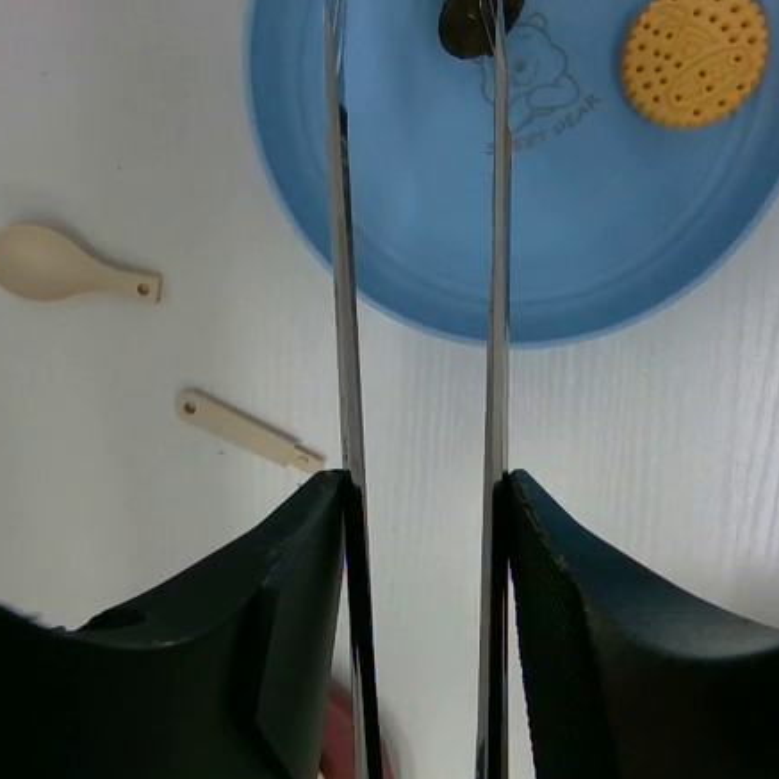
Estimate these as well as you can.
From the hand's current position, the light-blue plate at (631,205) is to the right.
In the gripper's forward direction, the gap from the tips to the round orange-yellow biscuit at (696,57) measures 16.4 cm.
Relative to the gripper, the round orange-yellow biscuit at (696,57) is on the right.
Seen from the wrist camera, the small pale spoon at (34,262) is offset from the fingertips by 17.1 cm left.
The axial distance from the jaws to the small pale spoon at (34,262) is 15.9 cm.
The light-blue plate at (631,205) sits 26.3 cm from the camera.
